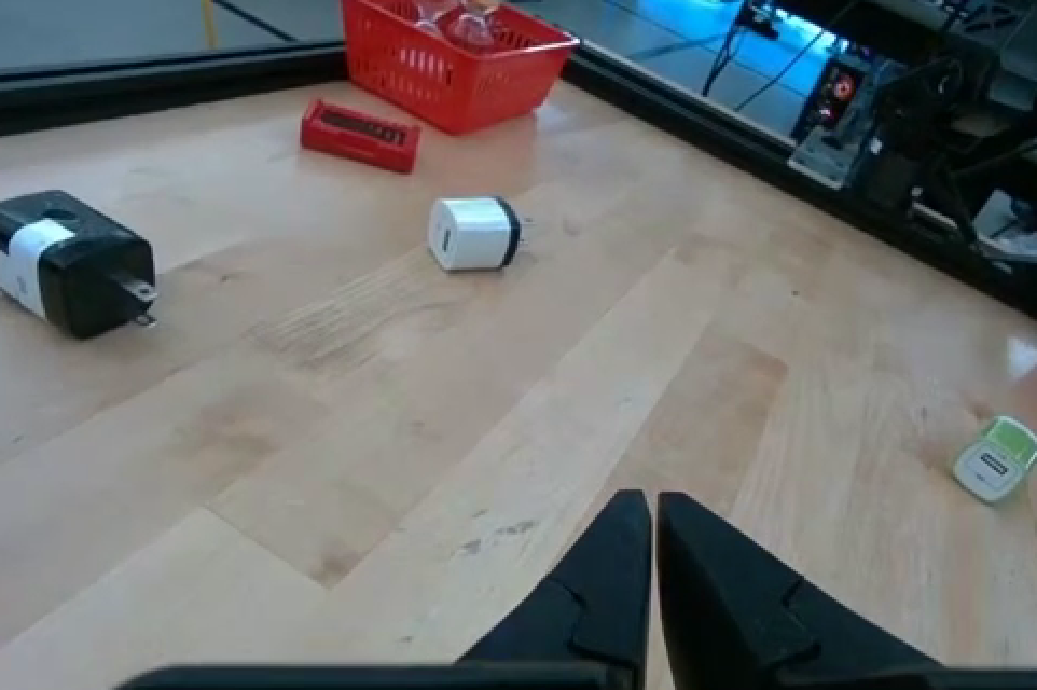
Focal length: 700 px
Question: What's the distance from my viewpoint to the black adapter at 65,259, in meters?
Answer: Roughly 0.211 meters.

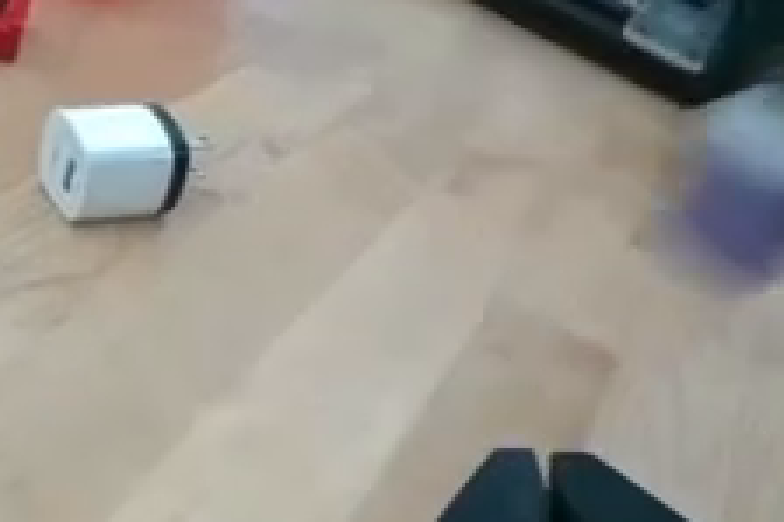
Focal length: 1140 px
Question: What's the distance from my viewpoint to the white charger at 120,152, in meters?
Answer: Roughly 0.328 meters.

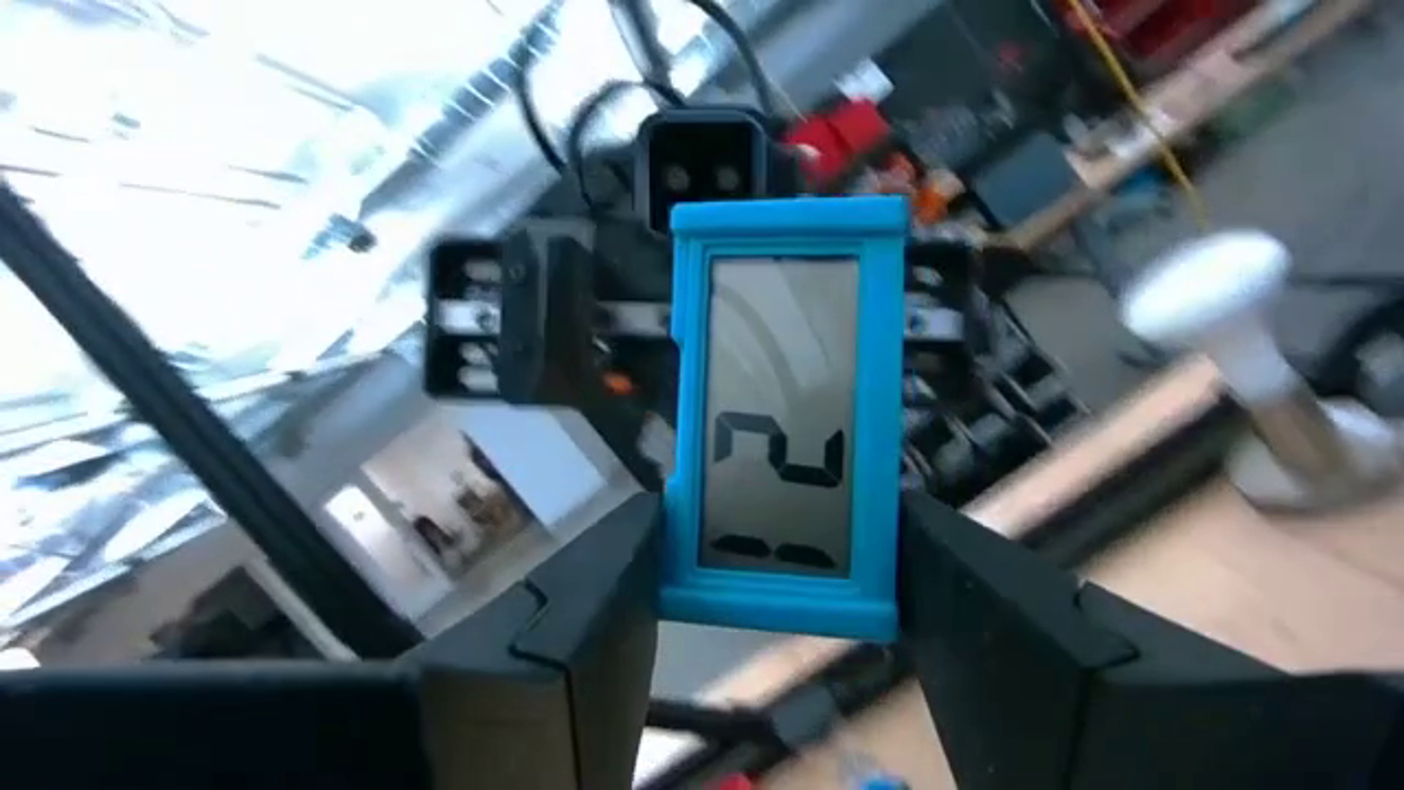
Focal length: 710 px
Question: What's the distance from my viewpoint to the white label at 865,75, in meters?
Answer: Roughly 3.713 meters.

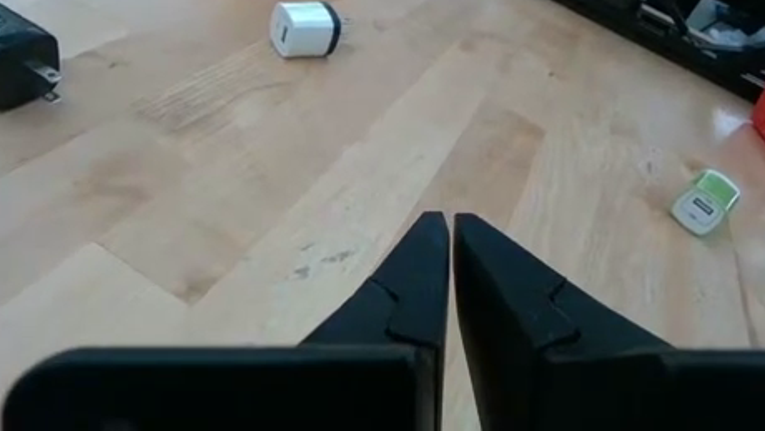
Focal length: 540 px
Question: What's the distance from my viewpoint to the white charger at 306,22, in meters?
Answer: Roughly 0.325 meters.

